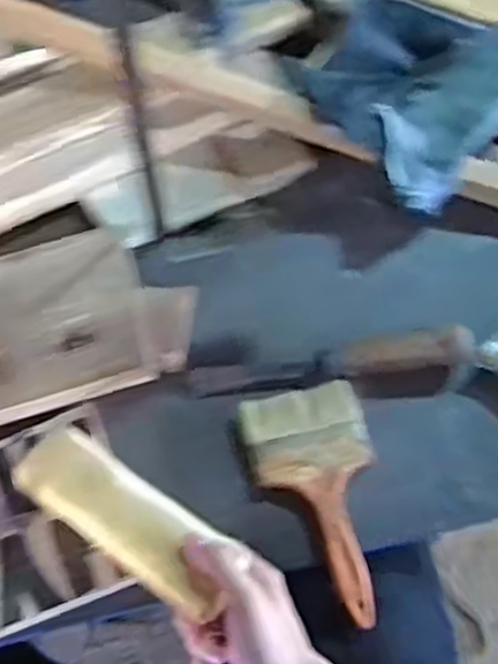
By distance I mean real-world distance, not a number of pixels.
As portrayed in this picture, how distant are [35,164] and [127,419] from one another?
0.253 meters

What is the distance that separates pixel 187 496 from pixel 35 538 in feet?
0.385

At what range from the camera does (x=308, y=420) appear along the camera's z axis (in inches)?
25.12

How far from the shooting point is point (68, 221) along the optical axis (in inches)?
29.97

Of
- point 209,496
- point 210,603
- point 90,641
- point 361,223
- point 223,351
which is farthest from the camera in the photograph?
point 90,641

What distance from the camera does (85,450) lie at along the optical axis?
1.901 feet

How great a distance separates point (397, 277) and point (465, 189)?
0.325ft

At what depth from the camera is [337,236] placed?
0.755 meters

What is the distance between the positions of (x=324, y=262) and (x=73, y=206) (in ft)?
0.769

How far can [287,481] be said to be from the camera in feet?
2.005

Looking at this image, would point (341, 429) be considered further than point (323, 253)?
No

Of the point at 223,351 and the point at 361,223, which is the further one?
the point at 361,223

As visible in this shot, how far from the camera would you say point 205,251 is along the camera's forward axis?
2.550 feet

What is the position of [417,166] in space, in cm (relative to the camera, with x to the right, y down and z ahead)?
(14.3, -13.9, 71.8)

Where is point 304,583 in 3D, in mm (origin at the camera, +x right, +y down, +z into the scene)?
(43, 192, 602)

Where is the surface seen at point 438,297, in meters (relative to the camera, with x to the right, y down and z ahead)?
(0.168, -0.029, 0.732)

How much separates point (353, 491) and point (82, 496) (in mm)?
202

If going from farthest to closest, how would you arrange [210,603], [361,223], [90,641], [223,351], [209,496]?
1. [90,641]
2. [361,223]
3. [223,351]
4. [209,496]
5. [210,603]

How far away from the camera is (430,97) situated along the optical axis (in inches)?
30.37

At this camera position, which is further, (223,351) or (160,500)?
(223,351)

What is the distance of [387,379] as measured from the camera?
2.143 ft

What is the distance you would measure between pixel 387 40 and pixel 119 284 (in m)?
0.343

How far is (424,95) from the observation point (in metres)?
0.776
